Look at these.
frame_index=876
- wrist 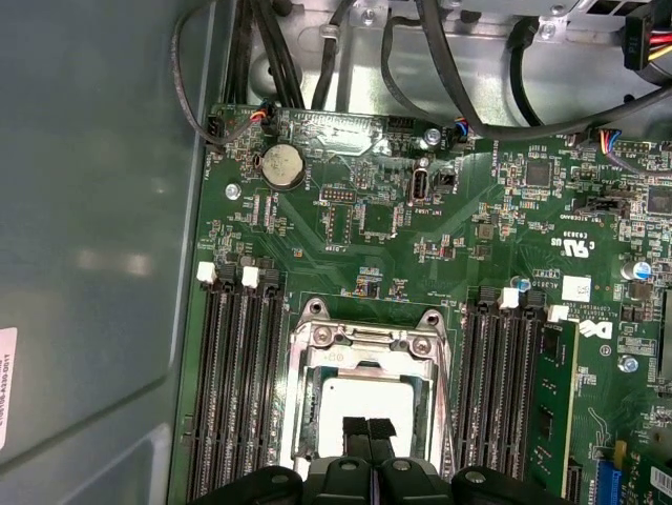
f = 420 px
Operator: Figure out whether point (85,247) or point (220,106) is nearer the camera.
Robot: I'd say point (85,247).
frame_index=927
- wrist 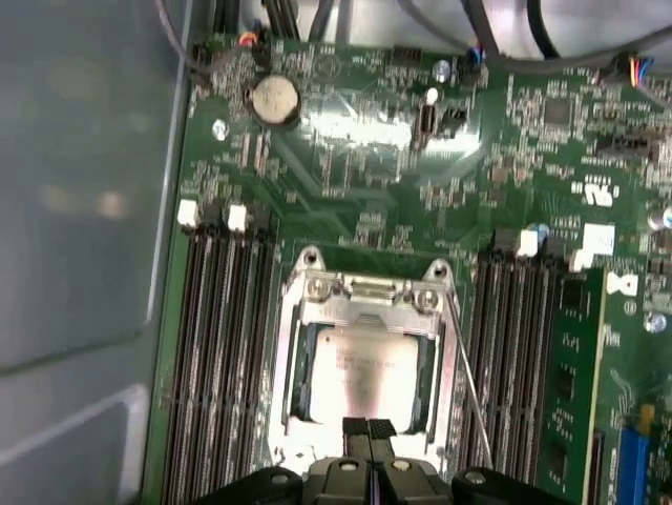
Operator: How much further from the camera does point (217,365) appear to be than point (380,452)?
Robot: Approximately 5.8 cm.
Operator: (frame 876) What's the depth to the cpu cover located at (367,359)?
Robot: Somewhere near 19.2 cm.
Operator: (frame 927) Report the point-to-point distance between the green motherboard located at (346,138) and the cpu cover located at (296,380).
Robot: My estimate is 10.7 cm.
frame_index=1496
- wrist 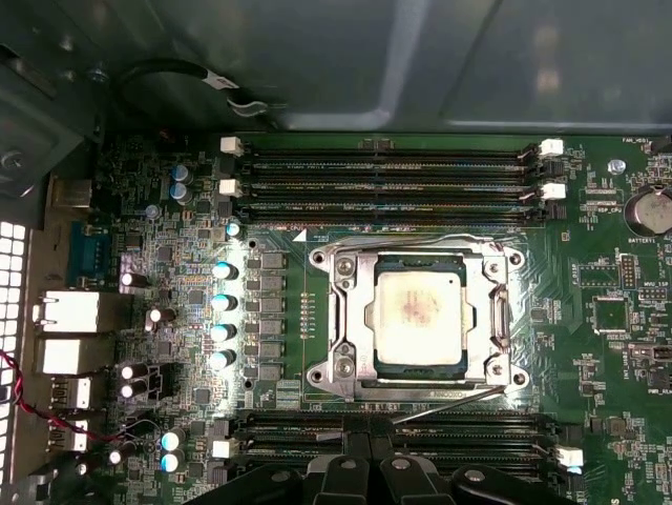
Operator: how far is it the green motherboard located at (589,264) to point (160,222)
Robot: roughly 21.0 cm
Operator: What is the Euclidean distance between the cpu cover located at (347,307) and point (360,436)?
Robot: About 7.0 cm, straight-line.
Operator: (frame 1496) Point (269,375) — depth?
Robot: About 18.8 cm from the camera.
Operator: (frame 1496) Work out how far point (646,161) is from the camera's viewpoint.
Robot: It's 20.4 cm away.
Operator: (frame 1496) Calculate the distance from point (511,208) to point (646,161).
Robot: Estimated: 7.4 cm.
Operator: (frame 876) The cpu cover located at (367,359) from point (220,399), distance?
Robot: I'd say 7.3 cm.
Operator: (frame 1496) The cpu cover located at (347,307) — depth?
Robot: Roughly 19.3 cm from the viewpoint.
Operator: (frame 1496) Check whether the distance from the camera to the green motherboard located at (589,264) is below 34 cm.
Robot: Yes
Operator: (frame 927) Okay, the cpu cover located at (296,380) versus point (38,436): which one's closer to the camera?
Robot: Point (38,436), it seems.
